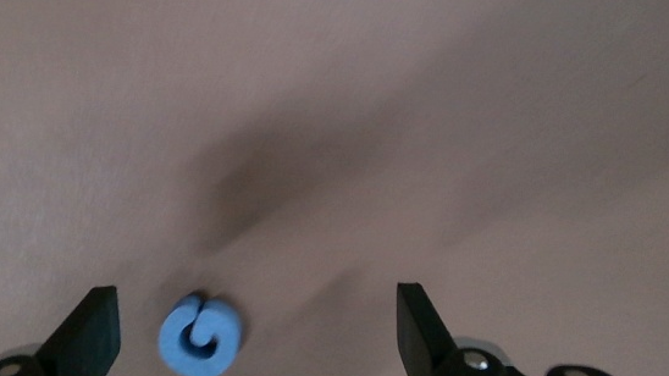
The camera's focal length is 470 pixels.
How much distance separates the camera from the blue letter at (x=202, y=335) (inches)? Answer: Around 7.2 inches.
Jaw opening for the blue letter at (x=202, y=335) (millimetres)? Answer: Around 31 millimetres.
